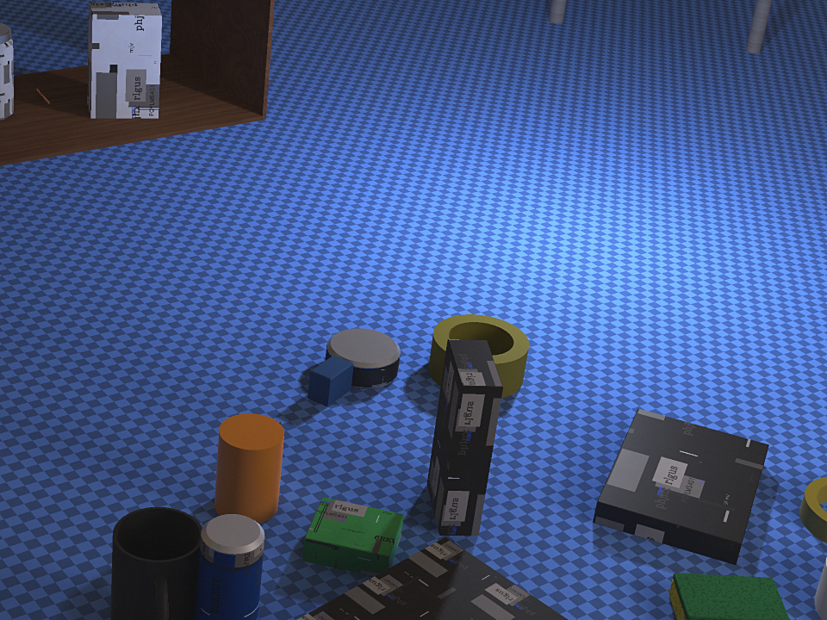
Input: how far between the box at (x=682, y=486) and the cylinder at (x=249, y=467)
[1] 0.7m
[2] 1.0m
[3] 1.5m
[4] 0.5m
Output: [4]
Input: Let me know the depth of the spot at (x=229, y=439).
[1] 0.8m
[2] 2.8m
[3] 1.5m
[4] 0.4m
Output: [3]
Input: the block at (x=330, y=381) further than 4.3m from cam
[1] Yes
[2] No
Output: [2]
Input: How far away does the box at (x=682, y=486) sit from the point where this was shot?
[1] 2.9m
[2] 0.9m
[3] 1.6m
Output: [3]
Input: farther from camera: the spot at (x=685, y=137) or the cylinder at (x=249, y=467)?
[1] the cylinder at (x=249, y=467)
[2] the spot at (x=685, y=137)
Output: [2]
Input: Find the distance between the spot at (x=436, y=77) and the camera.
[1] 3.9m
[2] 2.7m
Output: [2]
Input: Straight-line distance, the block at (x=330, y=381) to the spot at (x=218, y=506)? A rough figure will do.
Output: 0.2m
